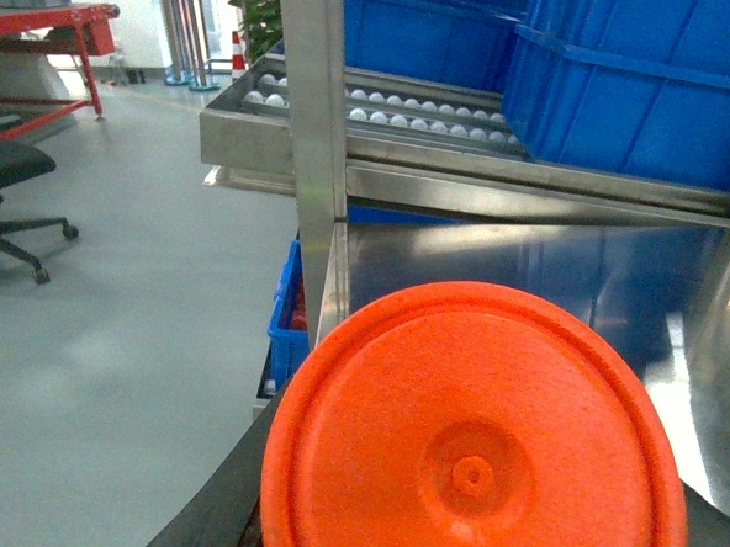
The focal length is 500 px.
Tell me which of the spot at pixel (310,214) and the capacitor at (472,433) sits nearer to the lens.
The capacitor at (472,433)
how far the capacitor at (472,433) from the spot at pixel (340,118)
0.580 m
What is the distance between the camera and the spot at pixel (340,118)?
0.603 m
what depth is the spot at pixel (284,440) at
0.065 m
Please tell me the depth of the spot at pixel (622,386) as seen from the camera.
0.063 m
